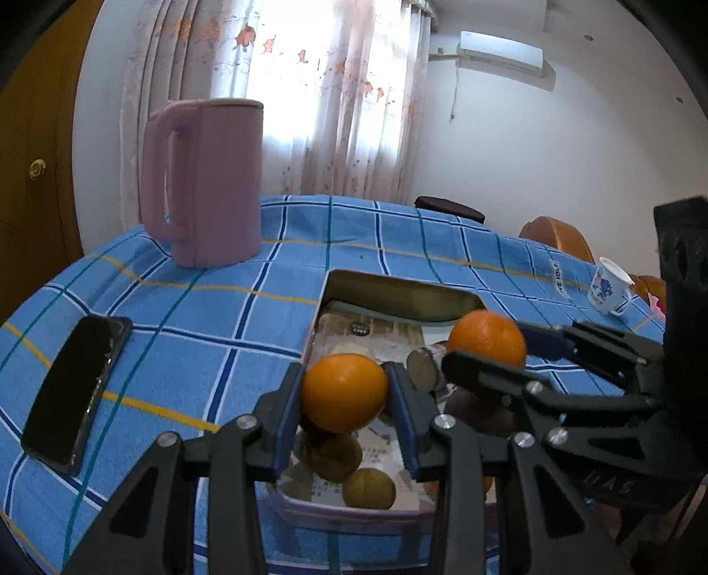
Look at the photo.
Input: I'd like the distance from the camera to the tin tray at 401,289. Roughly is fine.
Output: 25 cm
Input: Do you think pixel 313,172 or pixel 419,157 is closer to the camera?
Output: pixel 313,172
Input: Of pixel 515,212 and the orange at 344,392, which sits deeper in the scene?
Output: pixel 515,212
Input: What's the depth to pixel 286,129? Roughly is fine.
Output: 102 cm
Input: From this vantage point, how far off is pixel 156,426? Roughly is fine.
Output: 13 cm
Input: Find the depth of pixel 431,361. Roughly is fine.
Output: 14 cm
